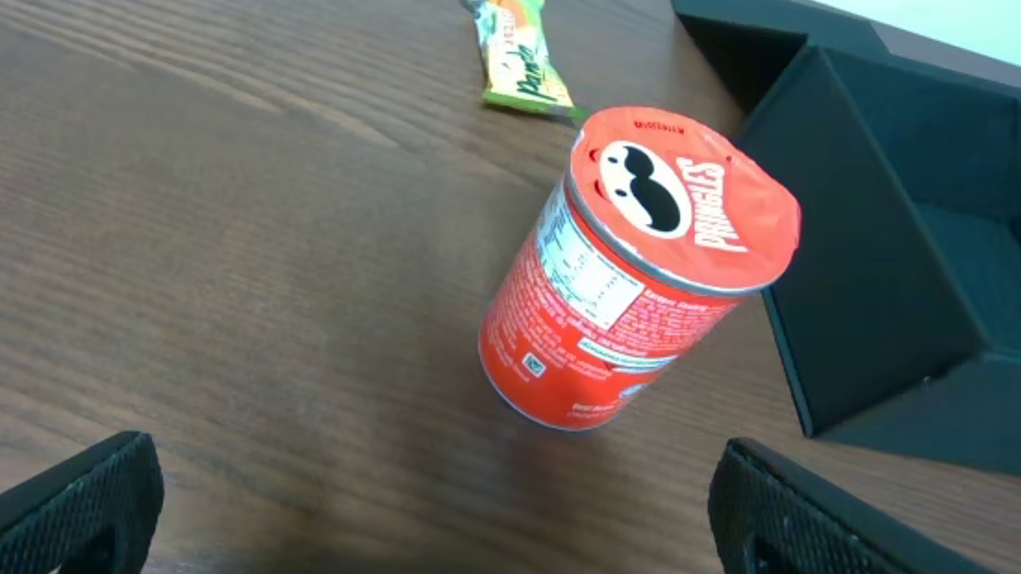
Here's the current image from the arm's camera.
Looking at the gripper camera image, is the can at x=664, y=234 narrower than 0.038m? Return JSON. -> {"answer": false}
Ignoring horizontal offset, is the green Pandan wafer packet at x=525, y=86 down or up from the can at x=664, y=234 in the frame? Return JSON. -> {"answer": "up"}
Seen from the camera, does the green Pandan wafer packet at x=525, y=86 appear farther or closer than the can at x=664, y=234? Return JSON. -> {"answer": "farther"}
